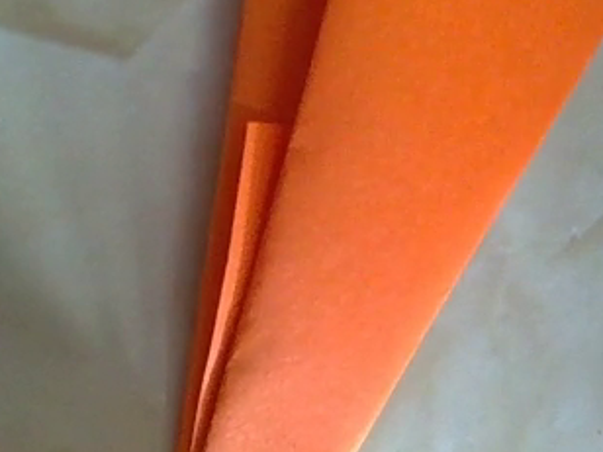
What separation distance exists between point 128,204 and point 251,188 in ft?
0.045

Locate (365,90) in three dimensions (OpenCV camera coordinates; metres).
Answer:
(0.007, -0.015, 0.091)

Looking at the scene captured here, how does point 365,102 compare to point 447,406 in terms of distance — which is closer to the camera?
point 365,102

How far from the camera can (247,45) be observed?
0.256 feet

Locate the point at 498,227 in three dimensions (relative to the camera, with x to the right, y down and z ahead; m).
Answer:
(0.028, 0.000, 0.112)

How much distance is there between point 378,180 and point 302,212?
0.51 inches

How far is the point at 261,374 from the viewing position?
0.085 metres

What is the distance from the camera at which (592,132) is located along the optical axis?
0.403ft

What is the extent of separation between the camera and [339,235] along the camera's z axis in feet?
0.298

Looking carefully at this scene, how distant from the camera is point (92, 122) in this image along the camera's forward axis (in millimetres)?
70

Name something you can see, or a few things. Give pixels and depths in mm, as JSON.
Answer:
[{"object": "paper", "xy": [461, 89], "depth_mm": 101}]

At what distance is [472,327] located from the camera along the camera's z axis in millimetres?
112

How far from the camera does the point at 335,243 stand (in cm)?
9.0

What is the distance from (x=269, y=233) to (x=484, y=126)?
1.49 inches

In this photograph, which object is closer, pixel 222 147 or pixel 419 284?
pixel 222 147

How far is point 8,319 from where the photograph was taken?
67mm

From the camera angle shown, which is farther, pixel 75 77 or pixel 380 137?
pixel 380 137

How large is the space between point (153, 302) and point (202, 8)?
0.094ft
